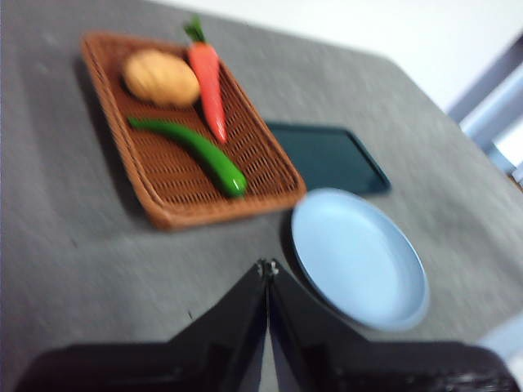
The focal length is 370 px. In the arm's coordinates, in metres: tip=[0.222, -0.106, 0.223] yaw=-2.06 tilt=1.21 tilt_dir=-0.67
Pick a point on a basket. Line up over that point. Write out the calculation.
Basket: pixel (176, 214)
Spot straight below the gripper: below the image
Gap right in the image: about -0.021 m
Gap up in the image: about 0.144 m
Image right, in the arm's axes = (cos(yaw), sin(yaw)) = (cos(-2.06), sin(-2.06)) = (-0.470, -0.883)
Image up, in the arm's axes = (-sin(yaw), cos(yaw)) = (0.883, -0.470)
Move = gap right * image right + gap up * image up = -0.021 * (-0.470, -0.883) + 0.144 * (0.883, -0.470) = (0.137, -0.049) m
Target = tip + move = (0.222, -0.106) + (0.137, -0.049) = (0.359, -0.155) m
Length of the move = sqrt(0.137^2 + (-0.049)^2) = 0.145 m
Lined up before the move (within 0.02 m)? 0.145 >= 0.02, so no
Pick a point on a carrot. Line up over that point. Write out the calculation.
Carrot: pixel (208, 77)
Spot straight below the gripper: below the image
Gap right in the image: about -0.022 m
Gap up in the image: about 0.388 m
Image right, in the arm's axes = (cos(yaw), sin(yaw)) = (cos(-2.06), sin(-2.06)) = (-0.470, -0.883)
Image up, in the arm's axes = (-sin(yaw), cos(yaw)) = (0.883, -0.470)
Move = gap right * image right + gap up * image up = -0.022 * (-0.470, -0.883) + 0.388 * (0.883, -0.470) = (0.353, -0.163) m
Target = tip + move = (0.222, -0.106) + (0.353, -0.163) = (0.575, -0.269) m
Length of the move = sqrt(0.353^2 + (-0.163)^2) = 0.389 m
Lined up before the move (within 0.02 m)? 0.389 >= 0.02, so no
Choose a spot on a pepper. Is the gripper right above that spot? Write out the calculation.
Pepper: pixel (213, 158)
Spot straight below the gripper: below the image
Gap right in the image: about 0.006 m
Gap up in the image: about 0.258 m
Image right, in the arm's axes = (cos(yaw), sin(yaw)) = (cos(-2.06), sin(-2.06)) = (-0.470, -0.883)
Image up, in the arm's axes = (-sin(yaw), cos(yaw)) = (0.883, -0.470)
Move = gap right * image right + gap up * image up = 0.006 * (-0.470, -0.883) + 0.258 * (0.883, -0.470) = (0.225, -0.127) m
Target = tip + move = (0.222, -0.106) + (0.225, -0.127) = (0.447, -0.233) m
Length of the move = sqrt(0.225^2 + (-0.127)^2) = 0.258 m
Lined up (within 0.02 m)? 0.258 >= 0.02, so no
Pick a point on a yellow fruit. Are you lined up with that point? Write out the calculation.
Yellow fruit: pixel (161, 77)
Spot straight below the gripper: below the image
Gap right in the image: about -0.076 m
Gap up in the image: about 0.345 m
Image right, in the arm's axes = (cos(yaw), sin(yaw)) = (cos(-2.06), sin(-2.06)) = (-0.470, -0.883)
Image up, in the arm's axes = (-sin(yaw), cos(yaw)) = (0.883, -0.470)
Move = gap right * image right + gap up * image up = -0.076 * (-0.470, -0.883) + 0.345 * (0.883, -0.470) = (0.340, -0.095) m
Target = tip + move = (0.222, -0.106) + (0.340, -0.095) = (0.562, -0.201) m
Length of the move = sqrt(0.340^2 + (-0.095)^2) = 0.353 m
Lined up (within 0.02 m)? 0.353 >= 0.02, so no
